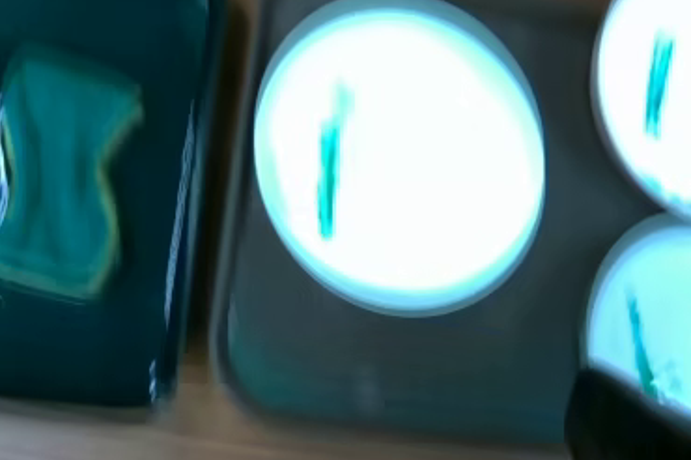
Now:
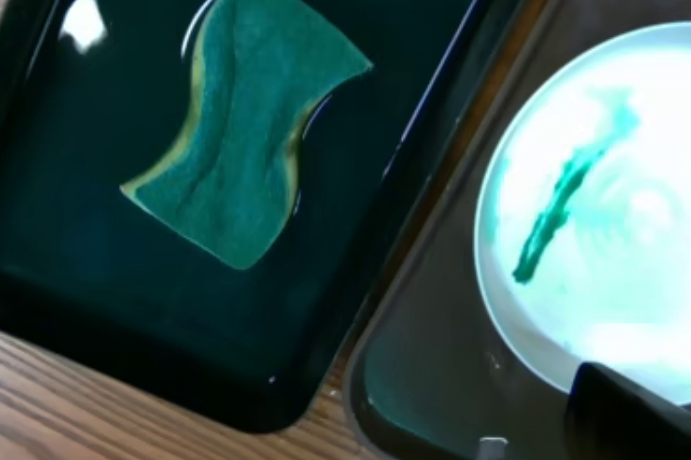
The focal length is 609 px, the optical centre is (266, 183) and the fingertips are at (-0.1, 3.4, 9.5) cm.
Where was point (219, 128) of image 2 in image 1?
[34, 182]
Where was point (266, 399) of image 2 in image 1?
[148, 386]
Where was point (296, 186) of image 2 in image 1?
[114, 215]
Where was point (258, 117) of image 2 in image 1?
[61, 167]
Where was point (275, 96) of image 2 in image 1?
[70, 147]
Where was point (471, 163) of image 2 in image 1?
[245, 162]
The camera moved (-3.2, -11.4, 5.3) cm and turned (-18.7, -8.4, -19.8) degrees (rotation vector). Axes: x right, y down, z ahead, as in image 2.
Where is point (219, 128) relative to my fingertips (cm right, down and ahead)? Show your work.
Same point in image 1: (34, 182)
Lens distortion: small
Corrected for the turn = (34, 182) rotated by (18.7, 8.4, 19.8) degrees = (167, -84)
Shift in y = -84 − 128 = -212 px
Pixels from centre = -84 − 183 = -267 px
Depth = (focal length × move down − pixels from centre × move ahead) ÷ shift = (609 × (-11.4) − (-267) × 5.3) ÷ (-212) = (-6942.6 − (-1415.1)) ÷ (-212) = -5527.5 ÷ (-212) = 26.1 cm
Right of the camera = (x − centre x) × depth ÷ focal length = (219 − 266) × 26.1 ÷ 609 = -2.0 cm
Down from the camera = (y − centre y) × depth ÷ focal length = (128 − 183) × 26.1 ÷ 609 = -2.4 cm
From the fingertips = (right, down, depth) − fingertips = (-2.0, -2.4, 26.1) − (-0.1, 3.4, 9.5) = (-1.9, -5.8, 16.6) cm
Between the fingers? no
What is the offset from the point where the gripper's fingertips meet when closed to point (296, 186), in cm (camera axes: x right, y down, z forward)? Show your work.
Same point in image 1: (114, 215)
Lens distortion: small
Corrected for the turn = (114, 215) rotated by (18.7, 8.4, 19.8) degrees = (233, -23)
Shift in y = -23 − 186 = -209 px
Pixels from centre = -23 − 183 = -206 px
Depth = (focal length × move down − pixels from centre × move ahead) ÷ shift = (609 × (-11.4) − (-206) × 5.3) ÷ (-209) = (-6942.6 − (-1091.8)) ÷ (-209) = -5850.8 ÷ (-209) = 28.0 cm
Right of the camera = (x − centre x) × depth ÷ focal length = (296 − 266) × 28.0 ÷ 609 = 1.4 cm
Down from the camera = (y − centre y) × depth ÷ focal length = (186 − 183) × 28.0 ÷ 609 = 0.1 cm
From the fingertips = (right, down, depth) − fingertips = (1.4, 0.1, 28.0) − (-0.1, 3.4, 9.5) = (1.5, -3.3, 18.5) cm
Between the fingers? no
